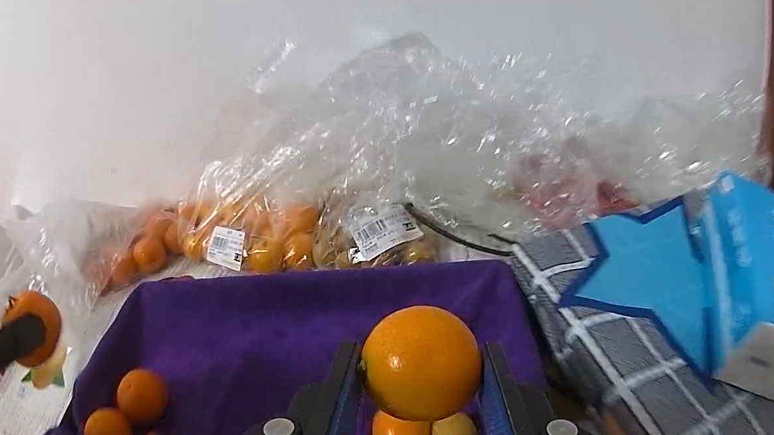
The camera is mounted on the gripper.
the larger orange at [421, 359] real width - 3.2 centimetres
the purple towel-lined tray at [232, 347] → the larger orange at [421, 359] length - 24.0 centimetres
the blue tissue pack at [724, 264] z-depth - 21.0 centimetres
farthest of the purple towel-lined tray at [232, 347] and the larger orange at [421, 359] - the purple towel-lined tray
